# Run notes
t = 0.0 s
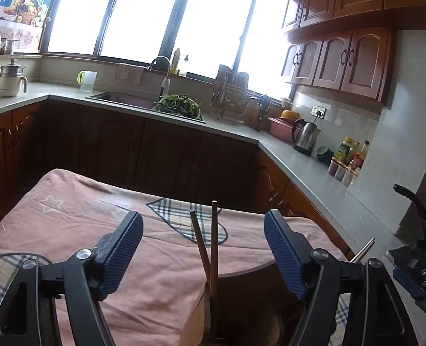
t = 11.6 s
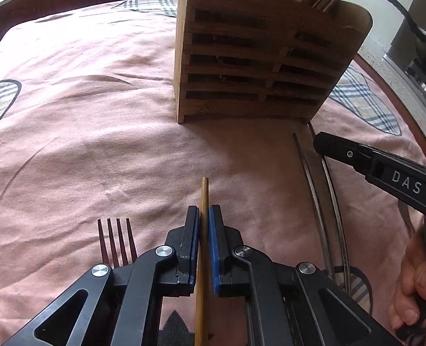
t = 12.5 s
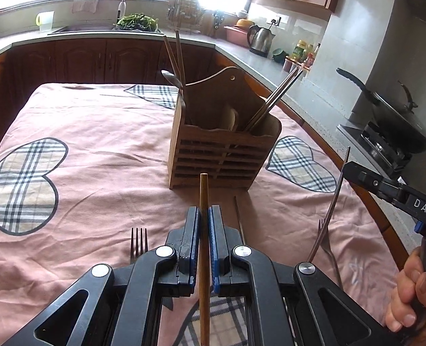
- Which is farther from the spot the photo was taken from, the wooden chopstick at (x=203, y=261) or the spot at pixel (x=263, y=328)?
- the wooden chopstick at (x=203, y=261)
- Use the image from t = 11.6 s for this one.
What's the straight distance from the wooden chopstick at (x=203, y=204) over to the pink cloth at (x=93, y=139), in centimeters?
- 9.7 cm
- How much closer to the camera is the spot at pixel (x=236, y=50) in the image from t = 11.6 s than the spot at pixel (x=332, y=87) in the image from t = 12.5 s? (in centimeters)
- 70.2 cm
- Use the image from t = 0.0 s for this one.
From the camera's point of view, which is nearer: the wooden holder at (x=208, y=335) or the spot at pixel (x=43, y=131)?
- the wooden holder at (x=208, y=335)
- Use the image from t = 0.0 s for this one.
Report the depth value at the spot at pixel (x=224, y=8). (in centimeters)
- 150.6 cm
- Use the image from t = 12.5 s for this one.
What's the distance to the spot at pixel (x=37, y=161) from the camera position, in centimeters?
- 26.3 cm
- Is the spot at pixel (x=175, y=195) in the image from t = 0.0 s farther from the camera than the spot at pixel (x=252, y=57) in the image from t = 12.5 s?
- yes
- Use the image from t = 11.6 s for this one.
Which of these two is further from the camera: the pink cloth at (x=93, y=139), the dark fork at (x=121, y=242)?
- the pink cloth
